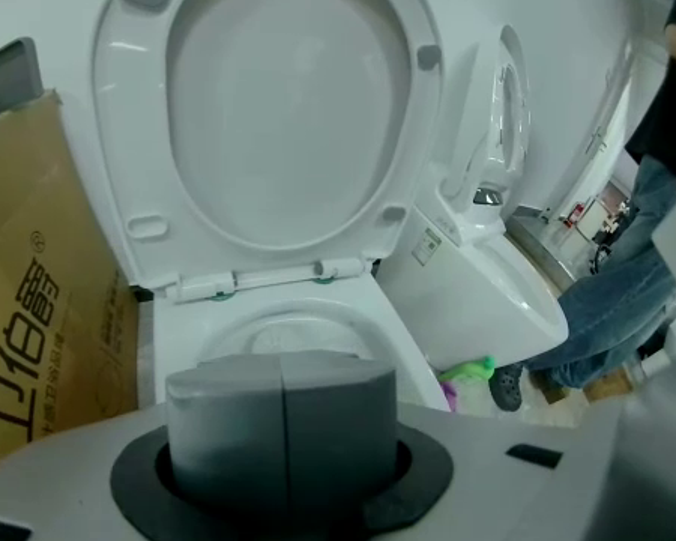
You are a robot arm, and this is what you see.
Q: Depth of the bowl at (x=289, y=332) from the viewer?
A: ~37.4 centimetres.
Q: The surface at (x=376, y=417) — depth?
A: ~5.8 centimetres.
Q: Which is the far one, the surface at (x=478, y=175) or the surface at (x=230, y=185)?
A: The surface at (x=478, y=175).
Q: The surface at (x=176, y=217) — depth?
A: ~17.5 centimetres.
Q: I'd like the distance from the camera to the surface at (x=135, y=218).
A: ~15.1 centimetres.
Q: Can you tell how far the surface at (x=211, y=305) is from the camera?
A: ~26.7 centimetres.
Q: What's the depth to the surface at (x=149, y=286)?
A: ~19.4 centimetres.
